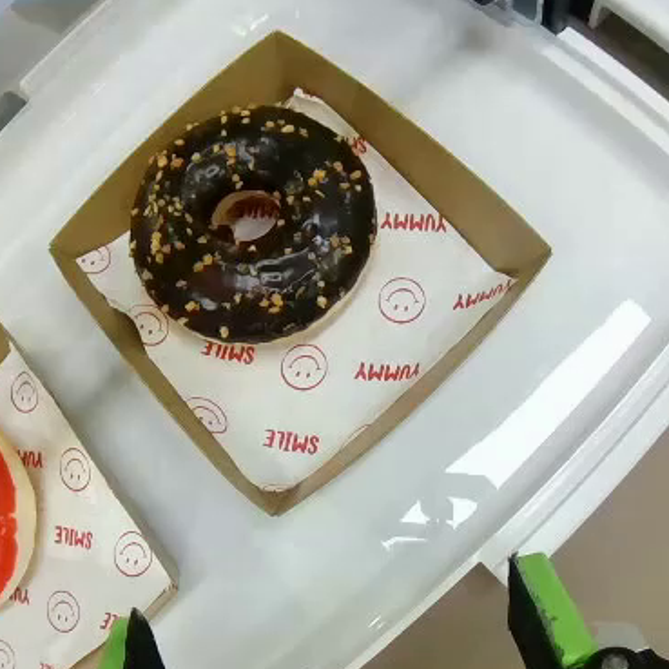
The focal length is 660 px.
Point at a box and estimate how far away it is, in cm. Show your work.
Position in the image: (278, 64)
Endpoints: (157, 396), (421, 132)
Apparent span = √((421 - 157)² + (396 - 132)²) = 373 px
Physical span ≈ 13.7 cm
Distance = focal length × physical span / apparent span = 660 × 13.7 / 373 = 24.2 cm
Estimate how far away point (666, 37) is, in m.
0.212
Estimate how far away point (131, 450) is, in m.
0.255
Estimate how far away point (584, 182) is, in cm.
22.8
